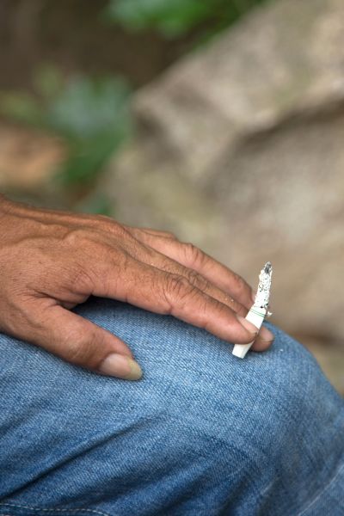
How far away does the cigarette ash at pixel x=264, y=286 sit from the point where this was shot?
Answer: Its depth is about 53.8 cm.
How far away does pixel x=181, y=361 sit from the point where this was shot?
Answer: Its depth is about 53.2 cm.
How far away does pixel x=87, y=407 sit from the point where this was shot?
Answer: Its depth is about 51.8 cm.
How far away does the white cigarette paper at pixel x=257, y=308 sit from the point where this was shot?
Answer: Its depth is about 54.1 cm.
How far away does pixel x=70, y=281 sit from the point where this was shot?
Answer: Its depth is about 53.0 cm.
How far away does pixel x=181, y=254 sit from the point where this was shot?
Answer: Its depth is about 57.8 cm.
